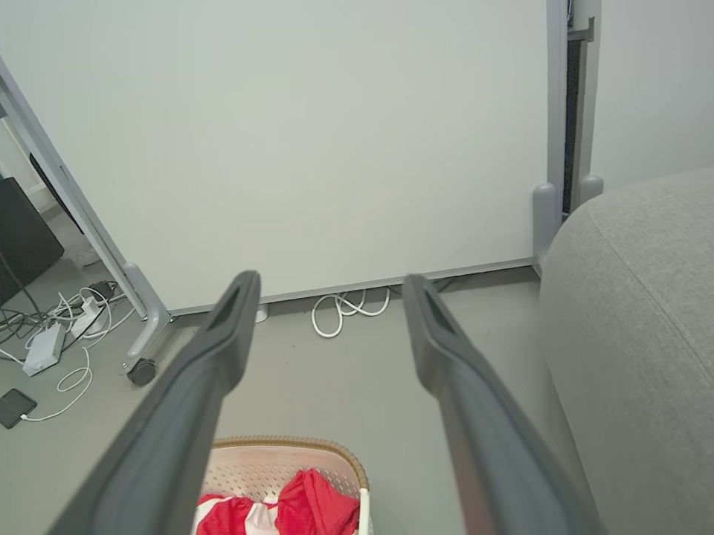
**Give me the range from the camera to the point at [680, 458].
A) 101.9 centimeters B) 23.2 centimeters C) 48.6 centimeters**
B)

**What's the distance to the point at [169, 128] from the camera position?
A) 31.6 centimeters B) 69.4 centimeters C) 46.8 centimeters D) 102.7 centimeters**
B)

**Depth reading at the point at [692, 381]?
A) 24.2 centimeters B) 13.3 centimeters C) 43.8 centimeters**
A)

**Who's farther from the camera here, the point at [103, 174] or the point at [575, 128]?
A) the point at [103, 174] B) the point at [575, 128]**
A)

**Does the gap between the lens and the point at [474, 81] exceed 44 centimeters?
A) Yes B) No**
A)

